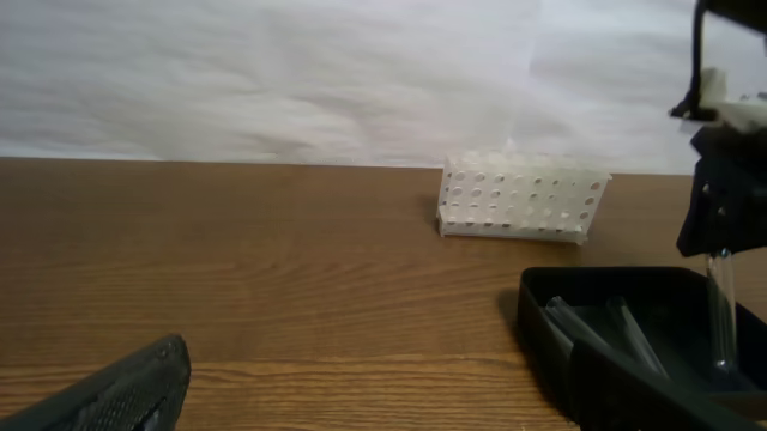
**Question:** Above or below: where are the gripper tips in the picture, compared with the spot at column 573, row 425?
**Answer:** above

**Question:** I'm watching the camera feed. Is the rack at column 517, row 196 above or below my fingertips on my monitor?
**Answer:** above

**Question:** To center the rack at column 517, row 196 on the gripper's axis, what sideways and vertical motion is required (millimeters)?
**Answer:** right by 145 millimeters, down by 111 millimeters

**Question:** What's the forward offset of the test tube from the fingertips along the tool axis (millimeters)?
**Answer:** about 187 millimeters

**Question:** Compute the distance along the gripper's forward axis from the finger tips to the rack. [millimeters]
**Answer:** about 362 millimeters

